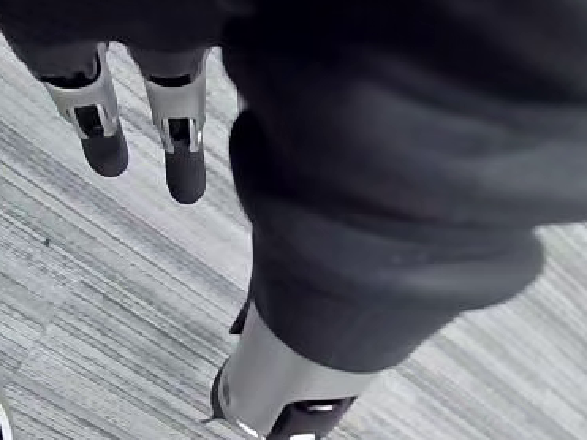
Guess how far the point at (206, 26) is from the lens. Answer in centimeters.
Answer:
about 9.3 cm
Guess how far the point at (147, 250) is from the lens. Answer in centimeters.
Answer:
about 58.1 cm
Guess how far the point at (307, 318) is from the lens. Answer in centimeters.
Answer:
about 9.5 cm
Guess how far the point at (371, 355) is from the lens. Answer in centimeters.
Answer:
about 10.4 cm
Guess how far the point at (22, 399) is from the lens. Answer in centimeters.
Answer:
about 48.2 cm
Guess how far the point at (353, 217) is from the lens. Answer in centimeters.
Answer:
about 7.5 cm
